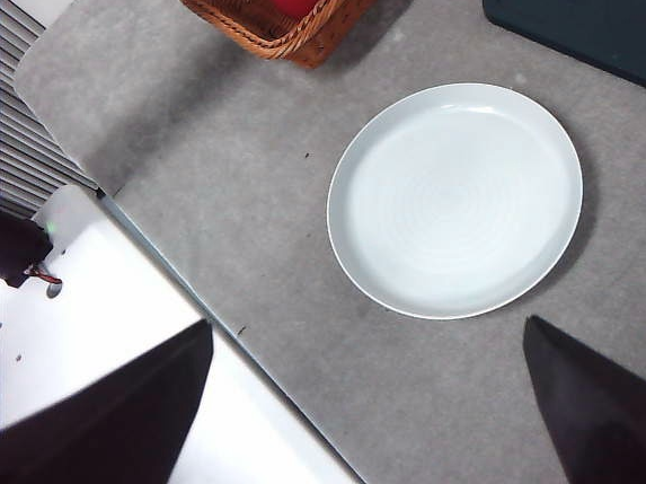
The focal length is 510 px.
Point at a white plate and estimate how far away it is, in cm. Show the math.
Pixel: (456, 199)
Edge pixels: (328, 201), (581, 201)
Span in pixels = 581 - 328 = 253 px
True span ~ 18.4 cm
Distance = focal length * true span / span in pixels = 510 * 18.4 / 253 = 37.1 cm
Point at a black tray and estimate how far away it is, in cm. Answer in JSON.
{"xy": [631, 9], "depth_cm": 38.6}
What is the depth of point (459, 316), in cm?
33.2
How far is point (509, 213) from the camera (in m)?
0.360
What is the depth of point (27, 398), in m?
0.459
